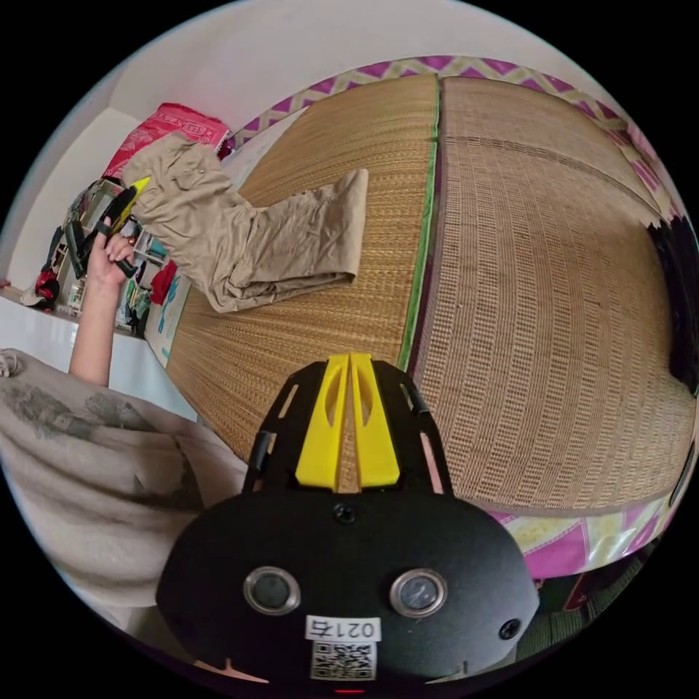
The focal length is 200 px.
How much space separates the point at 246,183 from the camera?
85.9 cm

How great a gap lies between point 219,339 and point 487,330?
30.37 inches

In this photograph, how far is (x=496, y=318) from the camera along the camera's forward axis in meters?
0.30

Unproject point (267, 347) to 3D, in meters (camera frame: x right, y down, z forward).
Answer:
(-0.219, -0.024, 0.513)

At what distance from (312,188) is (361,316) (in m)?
0.53

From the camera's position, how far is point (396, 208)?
41.7 centimetres

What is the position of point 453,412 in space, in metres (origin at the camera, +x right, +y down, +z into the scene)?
(0.173, 0.094, 0.315)

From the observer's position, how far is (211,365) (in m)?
0.64

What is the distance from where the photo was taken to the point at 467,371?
0.31m

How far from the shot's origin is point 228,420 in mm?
546

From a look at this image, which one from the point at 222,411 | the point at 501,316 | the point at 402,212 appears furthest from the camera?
the point at 222,411

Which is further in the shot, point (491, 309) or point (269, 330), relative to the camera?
point (269, 330)

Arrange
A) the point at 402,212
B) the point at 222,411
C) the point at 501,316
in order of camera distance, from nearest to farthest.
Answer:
the point at 501,316, the point at 402,212, the point at 222,411

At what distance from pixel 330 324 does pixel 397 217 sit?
29.9cm

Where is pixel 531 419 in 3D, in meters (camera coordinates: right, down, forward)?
(0.295, 0.102, 0.249)

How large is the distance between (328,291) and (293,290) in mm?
113

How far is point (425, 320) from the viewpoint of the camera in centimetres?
35.6

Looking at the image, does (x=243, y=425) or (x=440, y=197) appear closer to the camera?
(x=440, y=197)

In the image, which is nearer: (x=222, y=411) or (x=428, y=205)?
(x=428, y=205)

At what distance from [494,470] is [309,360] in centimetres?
42.2

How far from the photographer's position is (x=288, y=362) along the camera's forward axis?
0.47 m

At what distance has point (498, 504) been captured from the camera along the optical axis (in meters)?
0.25

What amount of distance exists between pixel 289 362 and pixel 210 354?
40.9 centimetres
